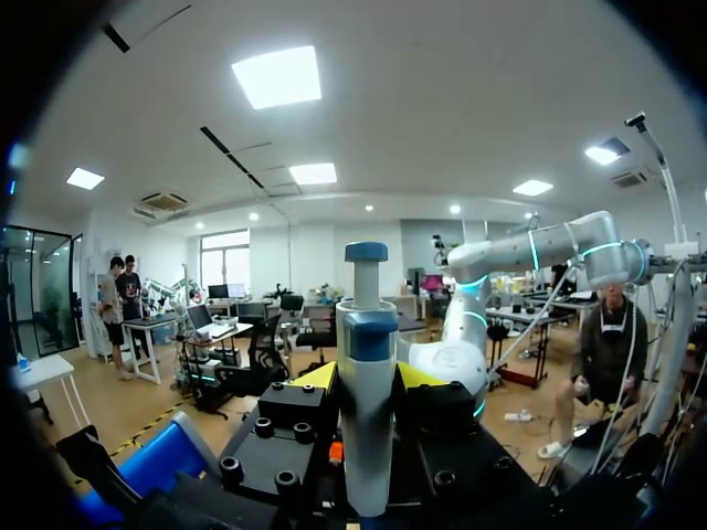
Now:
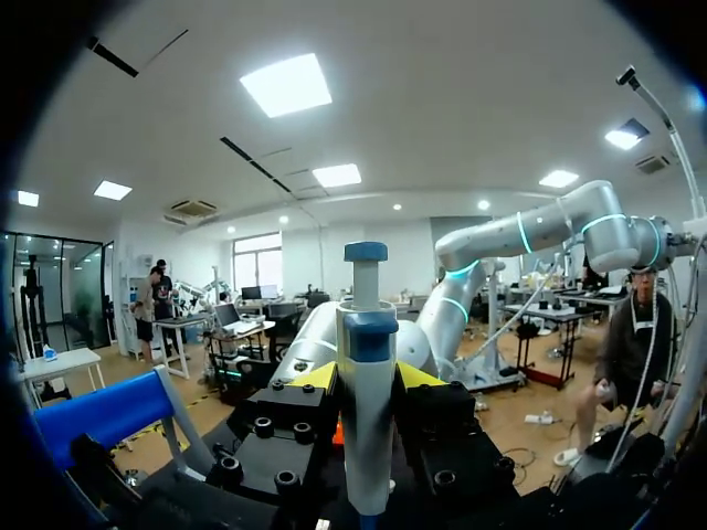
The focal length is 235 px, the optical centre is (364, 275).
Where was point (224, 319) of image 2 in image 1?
[197, 321]
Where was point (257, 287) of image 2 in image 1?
[224, 286]
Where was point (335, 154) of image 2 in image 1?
[314, 152]
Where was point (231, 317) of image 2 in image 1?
[204, 319]
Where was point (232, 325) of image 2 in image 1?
[205, 328]
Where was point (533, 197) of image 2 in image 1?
[505, 203]
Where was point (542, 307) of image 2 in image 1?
[516, 311]
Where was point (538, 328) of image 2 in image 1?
[507, 330]
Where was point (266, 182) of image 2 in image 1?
[240, 177]
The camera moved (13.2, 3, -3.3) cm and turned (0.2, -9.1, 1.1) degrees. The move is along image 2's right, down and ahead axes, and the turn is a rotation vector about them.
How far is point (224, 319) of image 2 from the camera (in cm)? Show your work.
In image 1: (197, 321)
Lens distortion: too large to triangulate
Depth by eye ≈ 194.6 cm
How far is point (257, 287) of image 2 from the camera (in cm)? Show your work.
In image 1: (224, 286)
Lens distortion: too large to triangulate
Depth by eye ≈ 556.8 cm
